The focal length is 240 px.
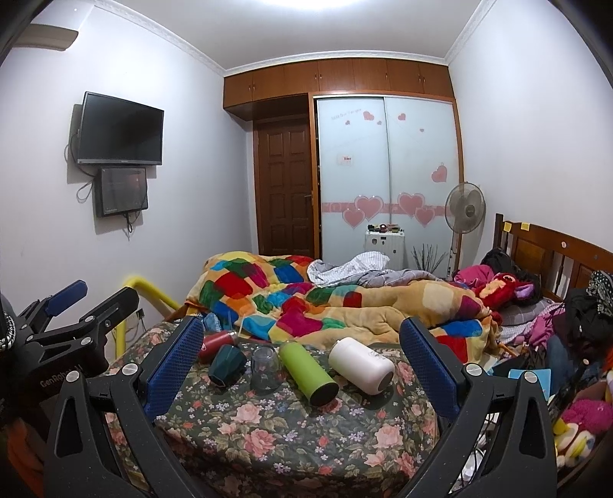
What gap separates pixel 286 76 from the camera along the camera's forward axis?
201.5 cm

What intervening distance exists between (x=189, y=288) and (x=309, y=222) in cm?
169.1

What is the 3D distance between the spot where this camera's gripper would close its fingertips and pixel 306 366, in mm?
374

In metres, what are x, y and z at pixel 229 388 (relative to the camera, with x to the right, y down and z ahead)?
(-0.156, 0.304, 0.456)

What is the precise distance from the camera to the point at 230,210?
8.672ft

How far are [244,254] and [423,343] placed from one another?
1288 millimetres

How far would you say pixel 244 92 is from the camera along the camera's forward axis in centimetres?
216.0

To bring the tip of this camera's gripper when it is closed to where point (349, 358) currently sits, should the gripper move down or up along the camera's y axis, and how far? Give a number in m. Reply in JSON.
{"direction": "down", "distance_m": 0.179}

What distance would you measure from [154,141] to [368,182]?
1.907 meters

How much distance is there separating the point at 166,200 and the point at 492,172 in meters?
2.580

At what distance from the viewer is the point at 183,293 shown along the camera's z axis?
184.3 centimetres

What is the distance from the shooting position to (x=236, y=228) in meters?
2.828

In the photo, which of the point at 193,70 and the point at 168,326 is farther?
the point at 193,70

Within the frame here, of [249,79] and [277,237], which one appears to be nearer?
[249,79]

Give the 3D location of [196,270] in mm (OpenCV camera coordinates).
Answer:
(-949, 158, 2048)

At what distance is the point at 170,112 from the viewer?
58.40 inches

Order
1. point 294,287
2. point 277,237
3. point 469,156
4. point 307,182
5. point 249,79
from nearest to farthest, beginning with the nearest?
1. point 294,287
2. point 469,156
3. point 249,79
4. point 307,182
5. point 277,237

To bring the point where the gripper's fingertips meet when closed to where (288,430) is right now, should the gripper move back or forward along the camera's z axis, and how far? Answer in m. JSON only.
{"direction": "forward", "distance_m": 0.219}

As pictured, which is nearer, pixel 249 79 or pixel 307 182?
pixel 249 79

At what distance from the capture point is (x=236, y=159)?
2.711 m

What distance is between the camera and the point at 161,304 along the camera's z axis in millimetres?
1560

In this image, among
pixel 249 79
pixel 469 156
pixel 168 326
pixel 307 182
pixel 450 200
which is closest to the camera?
pixel 168 326

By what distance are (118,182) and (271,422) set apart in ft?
4.767

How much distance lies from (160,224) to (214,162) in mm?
1014

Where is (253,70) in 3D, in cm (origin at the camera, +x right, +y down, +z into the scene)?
(-51.2, -206.6, 206.2)

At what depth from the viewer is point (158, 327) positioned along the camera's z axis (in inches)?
30.18

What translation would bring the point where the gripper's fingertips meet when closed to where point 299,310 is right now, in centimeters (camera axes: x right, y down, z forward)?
(0.0, 18.3, 77.0)
